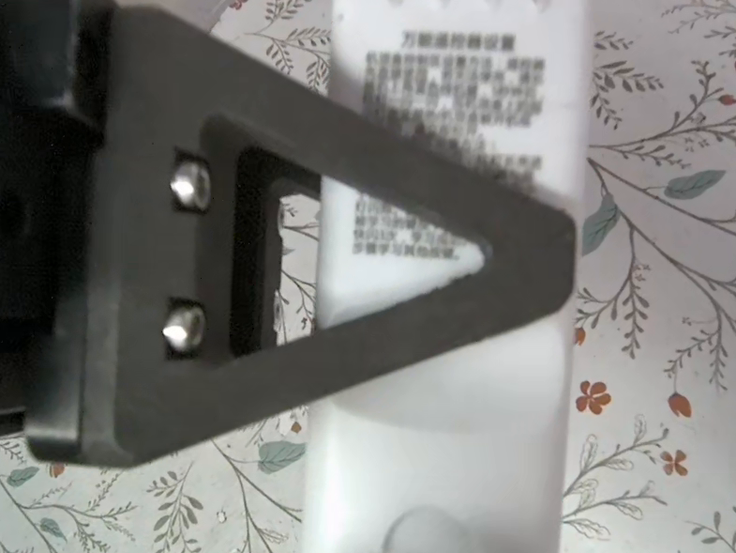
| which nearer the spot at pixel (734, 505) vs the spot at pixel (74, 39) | the spot at pixel (74, 39) |
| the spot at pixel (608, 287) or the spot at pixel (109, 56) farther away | the spot at pixel (608, 287) |
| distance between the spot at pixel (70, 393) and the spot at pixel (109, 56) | 4.8 cm |
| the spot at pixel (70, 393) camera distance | 9.3 cm |
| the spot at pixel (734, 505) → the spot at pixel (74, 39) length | 30.4 cm |
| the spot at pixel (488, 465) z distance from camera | 10.9 cm |
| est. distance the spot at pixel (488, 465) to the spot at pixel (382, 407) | 2.1 cm |
